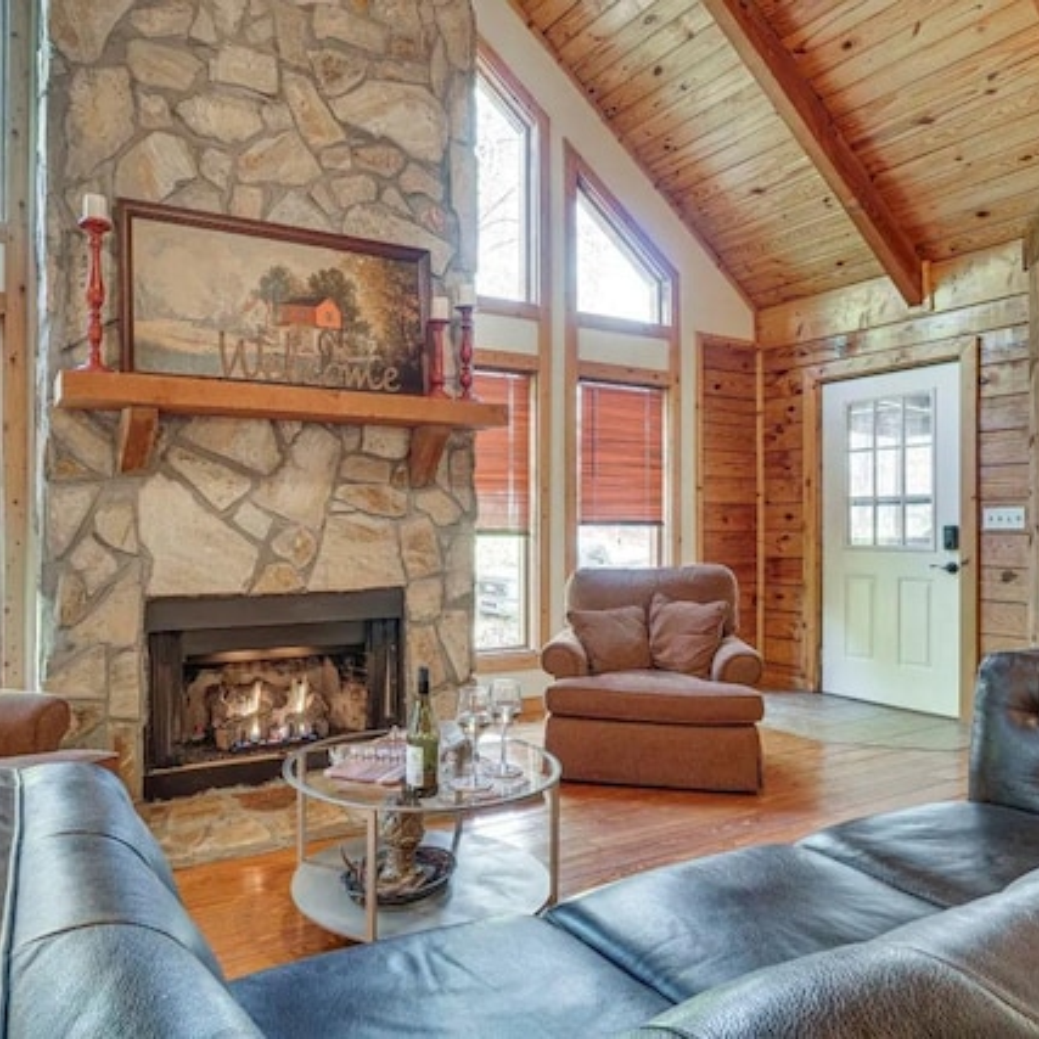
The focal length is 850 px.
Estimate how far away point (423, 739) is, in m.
2.189
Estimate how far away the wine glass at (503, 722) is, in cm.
250.2
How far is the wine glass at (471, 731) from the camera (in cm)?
247.2
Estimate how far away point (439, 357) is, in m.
3.772
